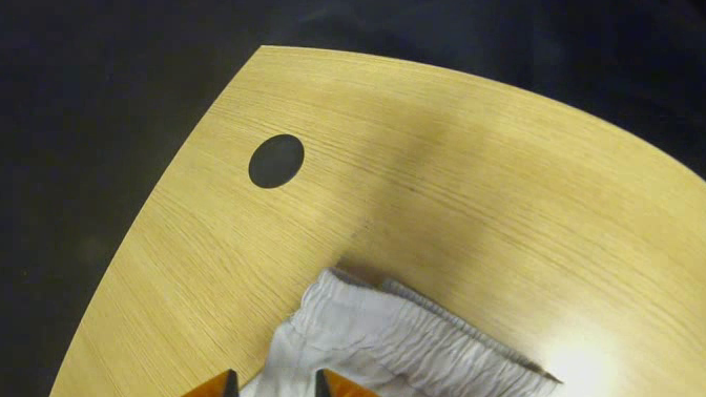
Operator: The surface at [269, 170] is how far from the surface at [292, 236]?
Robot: about 0.081 m
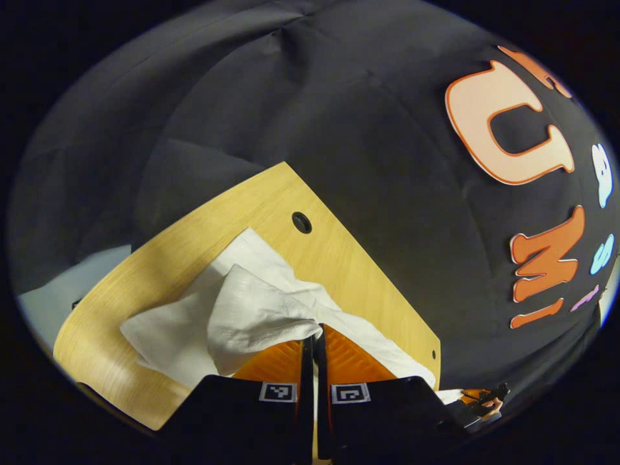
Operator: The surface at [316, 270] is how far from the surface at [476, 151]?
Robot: about 0.440 m
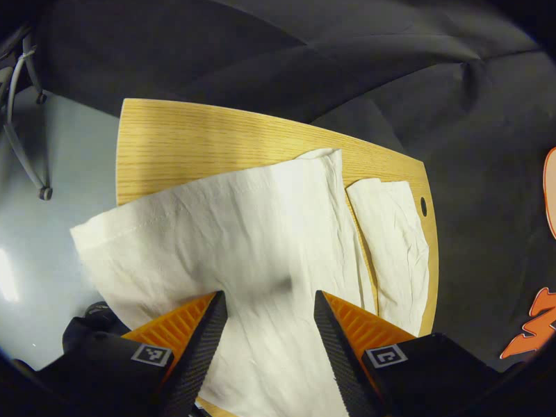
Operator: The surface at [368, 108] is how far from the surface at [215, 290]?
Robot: about 0.630 m
